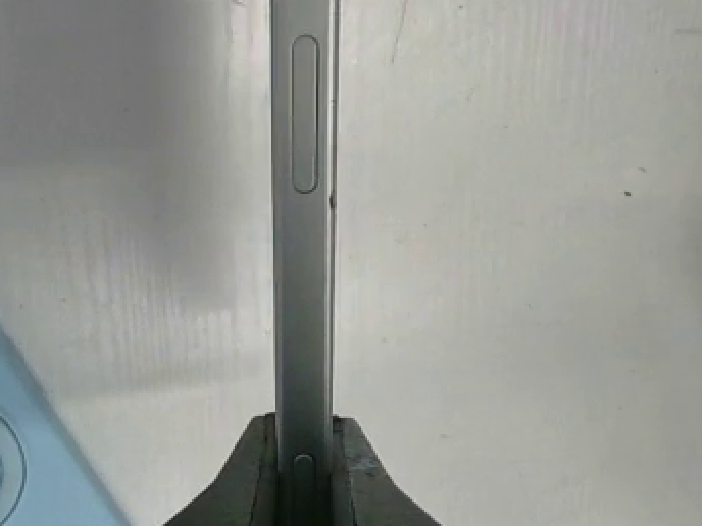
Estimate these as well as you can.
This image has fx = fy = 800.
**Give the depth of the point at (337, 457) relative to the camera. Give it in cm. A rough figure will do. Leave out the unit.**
12

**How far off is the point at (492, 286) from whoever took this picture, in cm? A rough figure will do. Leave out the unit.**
26

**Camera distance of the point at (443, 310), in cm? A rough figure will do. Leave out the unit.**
26

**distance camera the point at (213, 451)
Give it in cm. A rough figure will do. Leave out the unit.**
25

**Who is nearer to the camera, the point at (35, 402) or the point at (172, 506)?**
point at (35, 402)

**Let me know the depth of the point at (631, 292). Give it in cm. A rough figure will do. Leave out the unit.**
28

